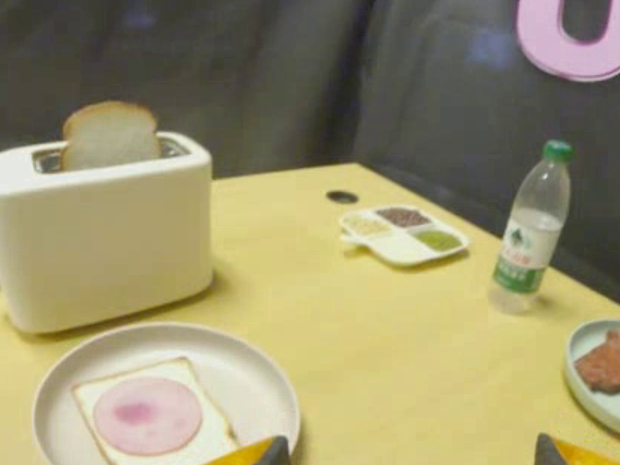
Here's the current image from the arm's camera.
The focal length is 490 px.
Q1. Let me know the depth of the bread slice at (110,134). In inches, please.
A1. 17.0 inches

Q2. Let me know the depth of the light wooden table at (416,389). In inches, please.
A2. 16.9 inches

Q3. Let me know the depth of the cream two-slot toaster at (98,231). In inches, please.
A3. 16.5 inches

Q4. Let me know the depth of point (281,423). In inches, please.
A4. 14.0 inches

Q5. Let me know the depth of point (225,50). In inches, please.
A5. 36.3 inches

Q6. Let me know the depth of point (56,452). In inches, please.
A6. 11.6 inches

